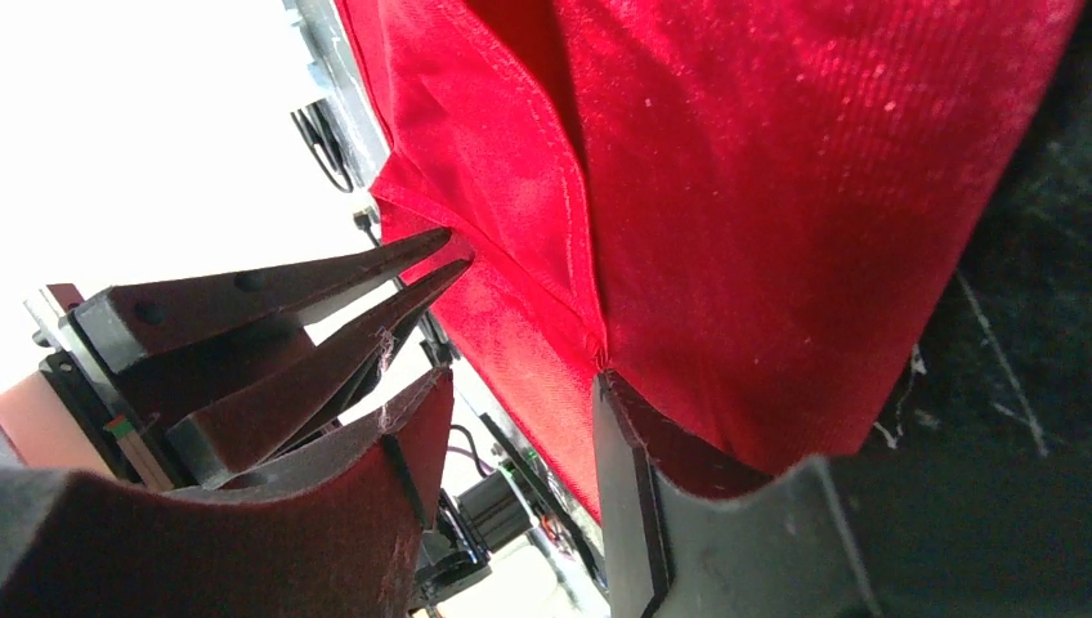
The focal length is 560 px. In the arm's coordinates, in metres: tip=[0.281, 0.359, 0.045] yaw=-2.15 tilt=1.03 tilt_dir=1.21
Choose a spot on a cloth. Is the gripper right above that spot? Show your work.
Cloth: at (707, 168)
Going straight down, the gripper lands at: (589, 339)
Error right in the picture ~ 0.015 m
Error up in the picture ~ 0.077 m
Picture right, in the arm's axes = (cos(yaw), sin(yaw)) = (cos(-2.15), sin(-2.15)) = (-0.547, -0.837)
Picture up, in the arm's axes = (-sin(yaw), cos(yaw)) = (0.837, -0.547)
Move = error right * picture right + error up * picture up = 0.015 * (-0.547, -0.837) + 0.077 * (0.837, -0.547) = (0.056, -0.055) m
New position = tip + move = (0.281, 0.359) + (0.056, -0.055) = (0.337, 0.304) m
Length of the move = sqrt(0.056**2 + (-0.055)**2) = 0.078 m
Lined up (within 0.02 m)? 0.078 >= 0.02, so no
